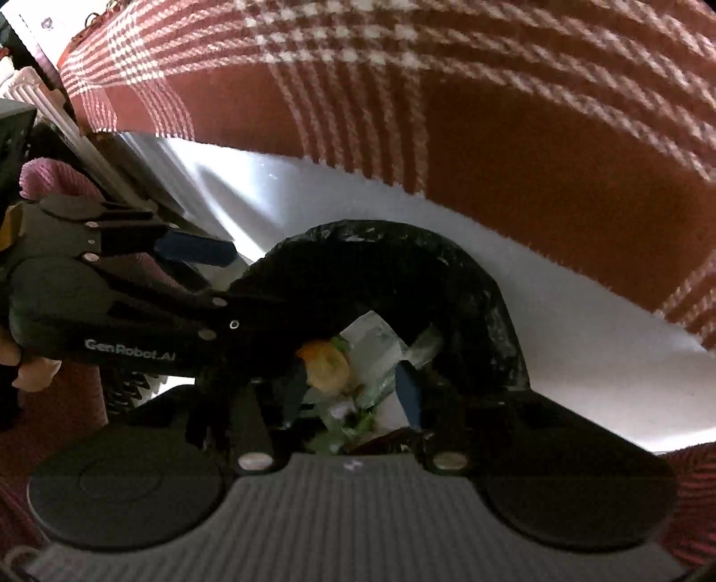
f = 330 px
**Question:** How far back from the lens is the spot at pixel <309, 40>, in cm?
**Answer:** 10.3 centimetres

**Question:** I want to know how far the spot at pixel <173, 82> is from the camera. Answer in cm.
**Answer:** 17.9 centimetres

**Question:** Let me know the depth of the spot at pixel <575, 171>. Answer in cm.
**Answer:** 8.1 centimetres

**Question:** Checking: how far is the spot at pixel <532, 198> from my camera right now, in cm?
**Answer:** 10.4 centimetres

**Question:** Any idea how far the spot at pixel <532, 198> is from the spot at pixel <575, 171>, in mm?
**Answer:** 23 millimetres

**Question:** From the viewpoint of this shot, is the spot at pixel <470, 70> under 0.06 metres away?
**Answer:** no

